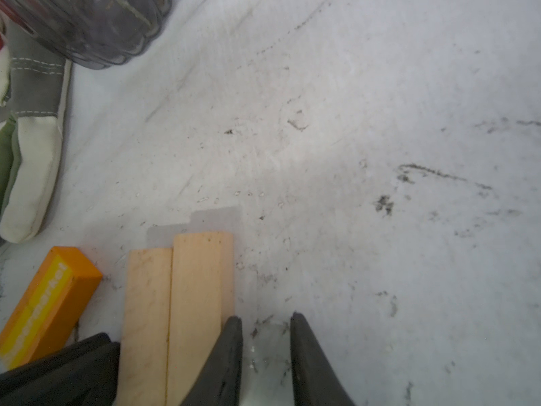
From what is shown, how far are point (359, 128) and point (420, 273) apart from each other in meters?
0.06

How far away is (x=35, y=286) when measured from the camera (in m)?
0.12

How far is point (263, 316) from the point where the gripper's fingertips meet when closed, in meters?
0.009

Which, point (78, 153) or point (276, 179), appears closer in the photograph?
point (276, 179)

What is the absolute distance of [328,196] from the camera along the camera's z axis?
10.7 centimetres

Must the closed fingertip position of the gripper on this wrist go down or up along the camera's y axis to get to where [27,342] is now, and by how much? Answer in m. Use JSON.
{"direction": "down", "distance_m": 0.019}

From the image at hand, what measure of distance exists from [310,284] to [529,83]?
4.72 inches

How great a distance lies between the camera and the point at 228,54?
0.13 m

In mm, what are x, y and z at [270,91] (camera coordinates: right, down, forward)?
(0, -57, 123)

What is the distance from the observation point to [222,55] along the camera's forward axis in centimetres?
13.5

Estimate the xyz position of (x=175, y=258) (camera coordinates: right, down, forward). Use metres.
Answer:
(-0.043, 0.023, 0.103)

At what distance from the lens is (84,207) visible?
13.9cm

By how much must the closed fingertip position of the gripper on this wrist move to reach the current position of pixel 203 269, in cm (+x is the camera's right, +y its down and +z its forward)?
(-2.5, -2.1, 0.4)

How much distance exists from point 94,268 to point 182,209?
0.200 feet

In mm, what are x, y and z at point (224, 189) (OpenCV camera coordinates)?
(-25, -7, 120)

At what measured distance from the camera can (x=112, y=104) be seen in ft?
0.49

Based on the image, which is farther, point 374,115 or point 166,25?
point 166,25

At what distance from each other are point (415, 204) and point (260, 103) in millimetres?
88

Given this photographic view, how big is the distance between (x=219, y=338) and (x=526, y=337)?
0.351 ft

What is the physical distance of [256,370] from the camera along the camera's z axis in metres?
0.10

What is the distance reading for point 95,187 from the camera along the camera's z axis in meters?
0.14

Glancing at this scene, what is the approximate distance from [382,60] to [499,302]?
10.7 cm

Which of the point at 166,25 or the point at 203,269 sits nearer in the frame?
the point at 203,269

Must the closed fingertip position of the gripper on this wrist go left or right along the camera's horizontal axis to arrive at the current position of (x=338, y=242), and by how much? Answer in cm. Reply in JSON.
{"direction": "right", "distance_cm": 3.4}

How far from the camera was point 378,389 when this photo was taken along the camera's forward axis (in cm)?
9.1
